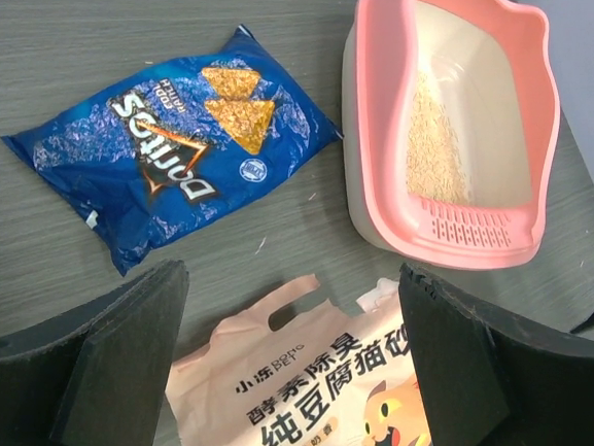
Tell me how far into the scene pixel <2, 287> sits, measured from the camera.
The distance from the camera to pixel <2, 287> is 13.7 inches.

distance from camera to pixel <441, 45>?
The picture puts pixel <441, 45> at a depth of 23.9 inches.

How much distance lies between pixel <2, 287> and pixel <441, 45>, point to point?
Measured point to point, pixel <2, 287> and pixel <441, 45> are 24.8 inches apart.

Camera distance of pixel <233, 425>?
Pixel <233, 425> has a depth from the camera of 11.5 inches.

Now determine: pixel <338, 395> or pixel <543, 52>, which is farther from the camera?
Between pixel <338, 395> and pixel <543, 52>, the greater distance from the camera belongs to pixel <543, 52>.

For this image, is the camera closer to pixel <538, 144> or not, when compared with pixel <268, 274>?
No

